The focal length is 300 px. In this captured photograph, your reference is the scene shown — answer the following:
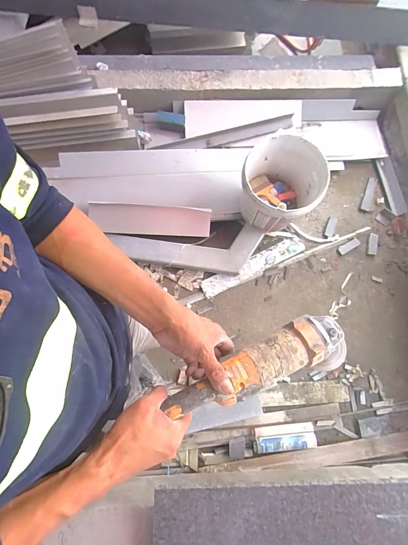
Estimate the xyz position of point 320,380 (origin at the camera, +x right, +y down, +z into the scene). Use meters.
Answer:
(0.527, 0.490, 1.355)

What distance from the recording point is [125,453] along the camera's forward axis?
1.144ft

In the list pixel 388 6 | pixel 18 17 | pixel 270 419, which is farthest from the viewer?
pixel 18 17

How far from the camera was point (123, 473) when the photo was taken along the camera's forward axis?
1.149ft

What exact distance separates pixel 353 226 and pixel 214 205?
0.748 m

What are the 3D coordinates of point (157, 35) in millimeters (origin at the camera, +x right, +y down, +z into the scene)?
(-273, -1392, 1755)

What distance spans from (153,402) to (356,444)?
4.205ft

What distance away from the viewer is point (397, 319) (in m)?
1.460

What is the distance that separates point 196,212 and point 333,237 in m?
0.724

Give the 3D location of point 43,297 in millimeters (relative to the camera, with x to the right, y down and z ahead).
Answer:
(-124, 19, 231)

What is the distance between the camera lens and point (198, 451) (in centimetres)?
125.4

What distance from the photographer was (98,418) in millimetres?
383

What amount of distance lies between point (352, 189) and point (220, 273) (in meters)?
0.873

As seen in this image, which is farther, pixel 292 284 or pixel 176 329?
pixel 292 284

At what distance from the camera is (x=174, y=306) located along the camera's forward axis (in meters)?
0.409

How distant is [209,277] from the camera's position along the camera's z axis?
145.4 centimetres

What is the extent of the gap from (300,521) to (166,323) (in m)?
0.431

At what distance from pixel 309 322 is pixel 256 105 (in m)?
1.476

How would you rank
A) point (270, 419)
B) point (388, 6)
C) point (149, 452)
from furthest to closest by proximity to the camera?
1. point (388, 6)
2. point (270, 419)
3. point (149, 452)

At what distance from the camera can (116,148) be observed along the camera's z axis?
1.356 meters

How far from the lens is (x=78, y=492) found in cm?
31.7

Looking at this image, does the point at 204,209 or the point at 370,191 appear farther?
the point at 370,191

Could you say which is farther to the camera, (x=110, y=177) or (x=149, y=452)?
(x=110, y=177)
